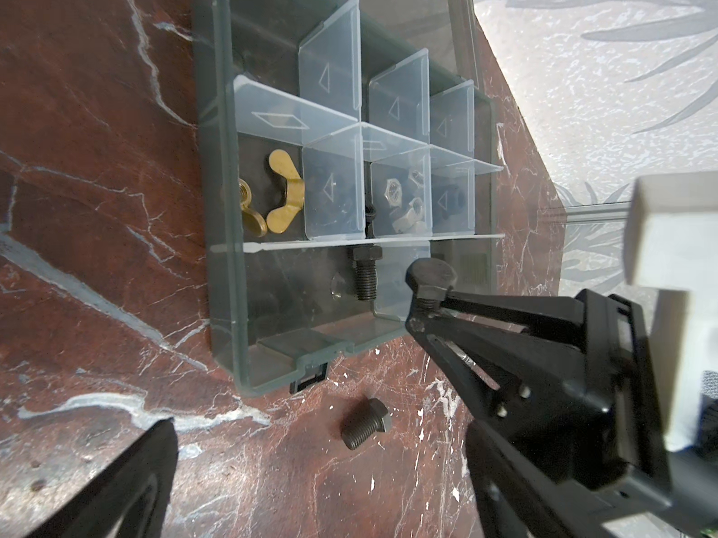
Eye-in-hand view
* **fingertip-to-loose screw distance (cm):** 17.5
